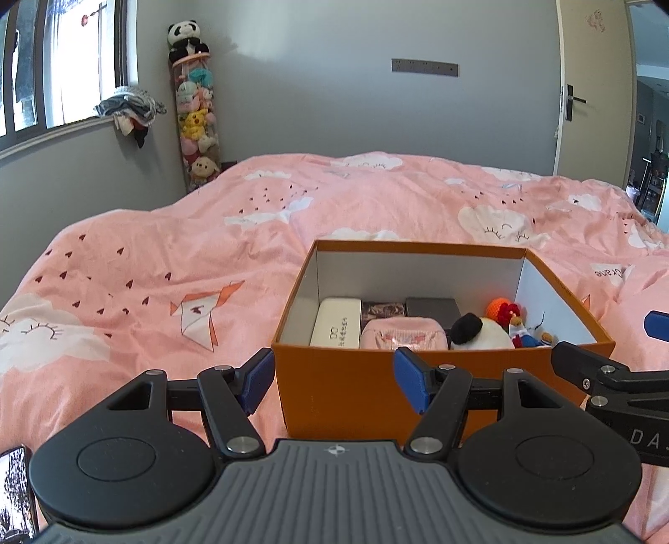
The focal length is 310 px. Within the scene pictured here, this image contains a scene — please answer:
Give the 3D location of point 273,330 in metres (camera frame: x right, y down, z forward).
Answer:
(-0.075, 0.062, 0.373)

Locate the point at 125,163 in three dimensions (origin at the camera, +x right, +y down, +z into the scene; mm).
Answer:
(-1152, -636, 1341)

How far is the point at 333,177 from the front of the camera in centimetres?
91.4

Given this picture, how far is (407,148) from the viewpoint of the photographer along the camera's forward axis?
1861mm

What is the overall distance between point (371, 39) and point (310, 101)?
0.58 meters

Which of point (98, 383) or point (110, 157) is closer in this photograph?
point (98, 383)

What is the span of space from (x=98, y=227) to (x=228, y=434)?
533 millimetres

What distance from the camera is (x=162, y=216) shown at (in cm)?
55.3

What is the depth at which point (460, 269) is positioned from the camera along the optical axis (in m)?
0.40

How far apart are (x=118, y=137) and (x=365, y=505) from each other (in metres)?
1.85

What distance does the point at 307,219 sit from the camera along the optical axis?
1.851 ft

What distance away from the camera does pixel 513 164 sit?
5.813 ft

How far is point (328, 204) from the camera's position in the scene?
0.58 m

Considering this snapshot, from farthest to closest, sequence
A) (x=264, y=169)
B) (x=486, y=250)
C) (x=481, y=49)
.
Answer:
1. (x=481, y=49)
2. (x=264, y=169)
3. (x=486, y=250)

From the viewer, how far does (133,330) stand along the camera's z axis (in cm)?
34.3

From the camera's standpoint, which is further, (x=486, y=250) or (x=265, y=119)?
(x=265, y=119)

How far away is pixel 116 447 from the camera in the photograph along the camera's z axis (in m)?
0.05

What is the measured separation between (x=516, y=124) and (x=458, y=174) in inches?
47.27

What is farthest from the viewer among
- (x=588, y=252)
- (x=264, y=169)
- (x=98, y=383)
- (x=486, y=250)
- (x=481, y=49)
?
(x=481, y=49)

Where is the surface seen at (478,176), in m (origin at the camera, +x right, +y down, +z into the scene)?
(0.497, -0.359, 0.965)

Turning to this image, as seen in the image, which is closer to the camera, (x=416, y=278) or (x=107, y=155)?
(x=416, y=278)

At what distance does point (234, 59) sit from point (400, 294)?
6.773 feet

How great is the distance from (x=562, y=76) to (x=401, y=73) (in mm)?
1126
